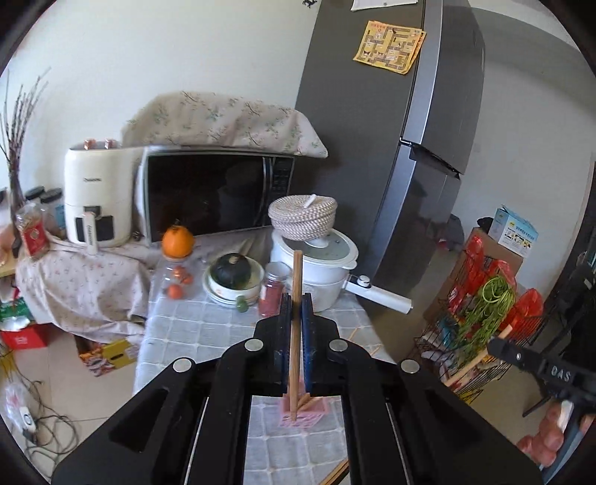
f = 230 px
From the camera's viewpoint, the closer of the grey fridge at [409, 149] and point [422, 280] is the grey fridge at [409, 149].
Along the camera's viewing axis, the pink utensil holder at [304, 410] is 29.2 centimeters out.
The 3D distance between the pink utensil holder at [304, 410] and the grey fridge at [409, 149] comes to 68.6 centimeters.
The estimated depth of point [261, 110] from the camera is 53.0 centimeters.
